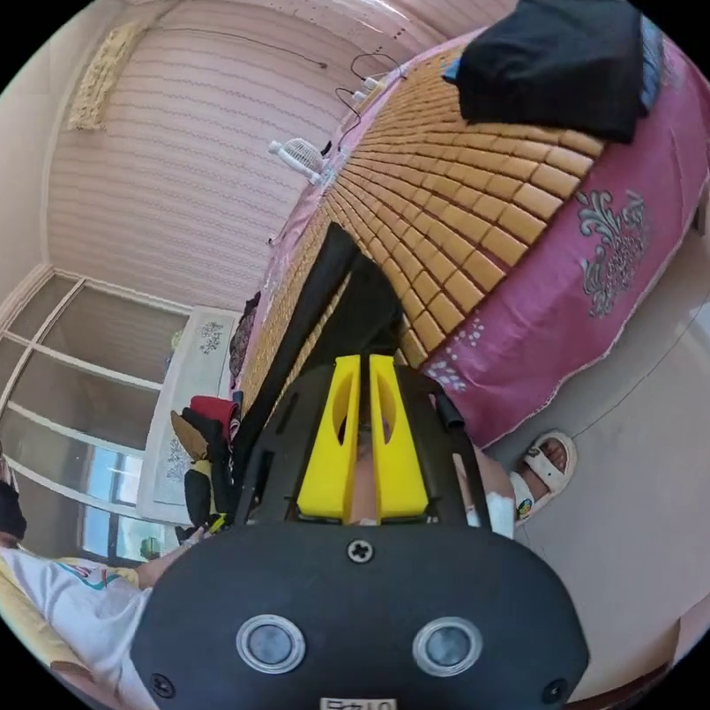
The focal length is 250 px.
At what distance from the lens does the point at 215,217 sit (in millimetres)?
1791

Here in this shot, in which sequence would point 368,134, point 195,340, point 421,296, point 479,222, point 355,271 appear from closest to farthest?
point 479,222, point 421,296, point 355,271, point 368,134, point 195,340

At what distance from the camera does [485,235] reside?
19.7 cm

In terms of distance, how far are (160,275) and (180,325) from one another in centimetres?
57.5

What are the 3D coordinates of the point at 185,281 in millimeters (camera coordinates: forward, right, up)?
(2129, -1718, 737)

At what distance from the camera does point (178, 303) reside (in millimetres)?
2254

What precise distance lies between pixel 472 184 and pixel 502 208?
0.06m

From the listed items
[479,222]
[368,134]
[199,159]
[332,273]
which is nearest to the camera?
[479,222]

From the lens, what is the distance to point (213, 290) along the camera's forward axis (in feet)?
7.52

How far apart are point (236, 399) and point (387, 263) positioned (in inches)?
47.47

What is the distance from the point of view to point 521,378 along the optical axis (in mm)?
242

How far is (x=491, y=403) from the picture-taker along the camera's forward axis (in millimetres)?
250

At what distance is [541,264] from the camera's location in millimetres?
163

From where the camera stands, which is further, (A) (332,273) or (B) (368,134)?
(B) (368,134)

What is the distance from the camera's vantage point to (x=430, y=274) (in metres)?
0.25

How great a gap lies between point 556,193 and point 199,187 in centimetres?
240.0

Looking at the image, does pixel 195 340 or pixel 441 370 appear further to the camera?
pixel 195 340

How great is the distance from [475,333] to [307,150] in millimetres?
1400

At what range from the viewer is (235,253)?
209.1cm

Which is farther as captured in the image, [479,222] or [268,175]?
[268,175]

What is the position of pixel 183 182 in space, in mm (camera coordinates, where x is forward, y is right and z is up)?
(1480, -1430, 1425)

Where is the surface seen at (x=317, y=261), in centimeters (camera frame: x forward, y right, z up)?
(62.2, -9.8, 24.4)

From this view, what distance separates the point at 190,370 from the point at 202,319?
654 mm
